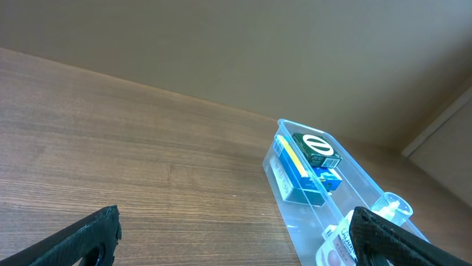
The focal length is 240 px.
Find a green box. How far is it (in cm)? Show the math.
Position in the image: (321, 156)
Edge pixels: (301, 133), (331, 167)
Span in the image = sqrt((331 - 301)^2 + (167 - 133)^2) = 45 px
True span ≈ 7.4 cm
Depth = focal length * true span / span in the image = 240 * 7.4 / 45 = 39.5 cm
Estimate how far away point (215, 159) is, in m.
0.435
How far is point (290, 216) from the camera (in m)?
0.352
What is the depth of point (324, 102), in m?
0.734
